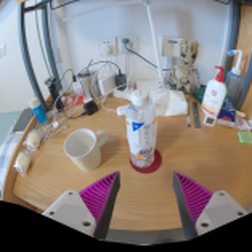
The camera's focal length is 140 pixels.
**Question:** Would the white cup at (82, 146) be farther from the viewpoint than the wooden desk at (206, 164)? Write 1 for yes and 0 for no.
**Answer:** 1

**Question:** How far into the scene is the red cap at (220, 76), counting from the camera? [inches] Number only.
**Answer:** 13.5

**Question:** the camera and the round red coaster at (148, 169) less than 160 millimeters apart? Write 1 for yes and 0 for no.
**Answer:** 0

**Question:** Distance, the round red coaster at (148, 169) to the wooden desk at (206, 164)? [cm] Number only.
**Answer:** 15.9

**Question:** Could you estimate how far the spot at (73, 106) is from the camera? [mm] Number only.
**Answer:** 581

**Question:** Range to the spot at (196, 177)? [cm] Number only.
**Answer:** 30.7

